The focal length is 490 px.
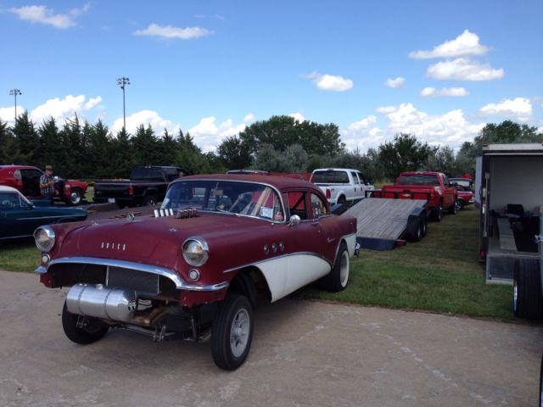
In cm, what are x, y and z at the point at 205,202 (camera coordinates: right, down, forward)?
(-74, -1, 553)

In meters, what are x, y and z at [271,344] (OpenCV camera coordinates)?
(0.00, 1.48, 5.15)

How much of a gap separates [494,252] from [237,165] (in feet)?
196

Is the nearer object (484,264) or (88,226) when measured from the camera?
(88,226)

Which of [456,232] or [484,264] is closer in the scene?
[484,264]

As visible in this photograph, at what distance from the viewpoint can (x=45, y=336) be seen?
17.5 feet

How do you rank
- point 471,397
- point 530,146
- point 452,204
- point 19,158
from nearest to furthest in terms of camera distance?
1. point 471,397
2. point 530,146
3. point 452,204
4. point 19,158

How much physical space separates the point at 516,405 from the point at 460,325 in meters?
2.02

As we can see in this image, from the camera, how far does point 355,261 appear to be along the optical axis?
9.36 meters

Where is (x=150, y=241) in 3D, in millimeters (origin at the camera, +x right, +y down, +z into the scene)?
(-1018, 318, 4145)

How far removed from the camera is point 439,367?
15.0ft

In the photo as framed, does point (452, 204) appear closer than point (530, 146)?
No

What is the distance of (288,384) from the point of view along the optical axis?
4.18 metres

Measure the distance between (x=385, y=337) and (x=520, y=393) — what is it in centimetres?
154

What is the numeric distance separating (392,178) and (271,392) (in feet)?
147

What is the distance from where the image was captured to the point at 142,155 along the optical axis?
50656 millimetres

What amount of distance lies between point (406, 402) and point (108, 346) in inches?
117

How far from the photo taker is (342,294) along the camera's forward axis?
23.1ft

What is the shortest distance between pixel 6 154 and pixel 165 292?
43.3 m

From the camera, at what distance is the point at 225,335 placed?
4.23 metres

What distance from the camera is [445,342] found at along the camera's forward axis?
525 cm

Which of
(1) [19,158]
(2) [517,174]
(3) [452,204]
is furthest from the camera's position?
(1) [19,158]

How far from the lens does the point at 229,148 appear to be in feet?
231
